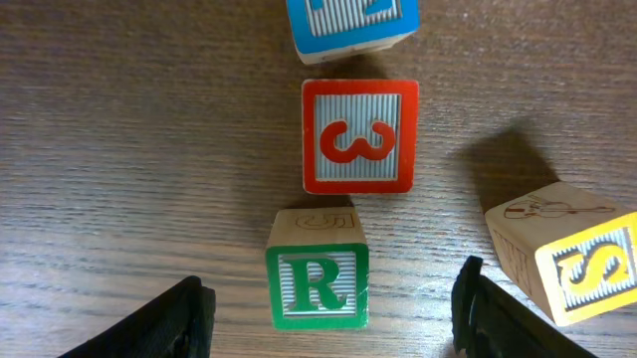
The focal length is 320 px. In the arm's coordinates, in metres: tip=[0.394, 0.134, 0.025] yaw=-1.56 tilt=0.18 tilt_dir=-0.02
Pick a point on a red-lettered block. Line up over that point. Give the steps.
Red-lettered block: pixel (359, 110)
Going straight down, the gripper lands at: (315, 290)
Offset right in the picture ≈ 0.011 m
Offset up in the picture ≈ 0.053 m
Picture right, in the arm's axes = (cos(yaw), sin(yaw)) = (cos(-1.56), sin(-1.56)) = (0.011, -1.000)
Picture up, in the arm's axes = (-sin(yaw), cos(yaw)) = (1.000, 0.011)
Move = offset right × picture right + offset up × picture up = 0.011 × (0.011, -1.000) + 0.053 × (1.000, 0.011) = (0.053, -0.010) m
Target = tip + move = (0.394, 0.134) + (0.053, -0.010) = (0.447, 0.124) m
Length of the move = √(0.053² + (-0.010)²) = 0.054 m
Lined up before the move (within 0.02 m)? 0.054 ≥ 0.02, so no
